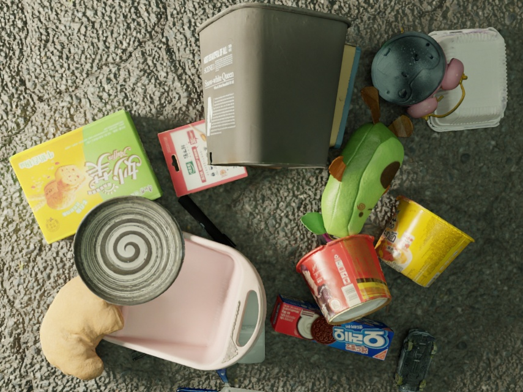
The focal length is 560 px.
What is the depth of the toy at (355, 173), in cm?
91.0
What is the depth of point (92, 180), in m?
0.905
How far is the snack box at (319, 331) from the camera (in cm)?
98.7
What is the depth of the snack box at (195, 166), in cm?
95.8
